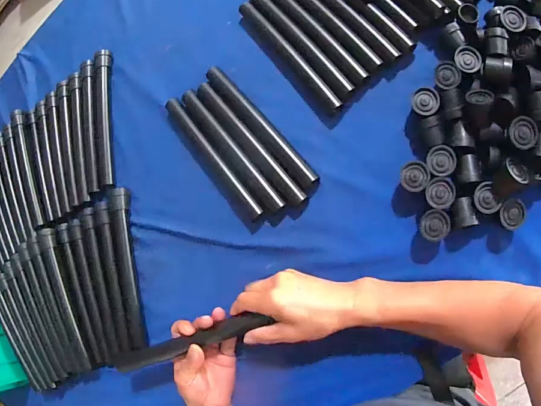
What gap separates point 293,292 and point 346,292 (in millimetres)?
56

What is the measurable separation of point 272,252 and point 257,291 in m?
0.08

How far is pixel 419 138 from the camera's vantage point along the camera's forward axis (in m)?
0.41

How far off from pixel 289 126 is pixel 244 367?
322mm

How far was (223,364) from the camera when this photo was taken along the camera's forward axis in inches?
17.60

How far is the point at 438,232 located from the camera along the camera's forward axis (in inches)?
15.06

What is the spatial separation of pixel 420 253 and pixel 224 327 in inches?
9.86

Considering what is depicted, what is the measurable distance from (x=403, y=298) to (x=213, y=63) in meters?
0.41

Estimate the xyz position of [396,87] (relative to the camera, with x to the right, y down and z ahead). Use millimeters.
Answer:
(162, -141, 429)

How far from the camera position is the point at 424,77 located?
1.385ft

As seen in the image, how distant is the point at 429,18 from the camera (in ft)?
1.31

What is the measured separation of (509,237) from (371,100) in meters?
0.24

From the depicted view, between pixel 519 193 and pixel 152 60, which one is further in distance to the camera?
pixel 152 60

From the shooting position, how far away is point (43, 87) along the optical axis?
2.084 feet

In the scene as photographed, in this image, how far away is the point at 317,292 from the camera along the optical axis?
37.9cm

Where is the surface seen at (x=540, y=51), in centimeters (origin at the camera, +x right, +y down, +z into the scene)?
(31.6, -15.8, 31.0)

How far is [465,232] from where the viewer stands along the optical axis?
384 mm

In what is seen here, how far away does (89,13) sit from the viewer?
61.0 cm

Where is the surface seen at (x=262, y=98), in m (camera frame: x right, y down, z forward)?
(-0.010, -0.138, 0.476)
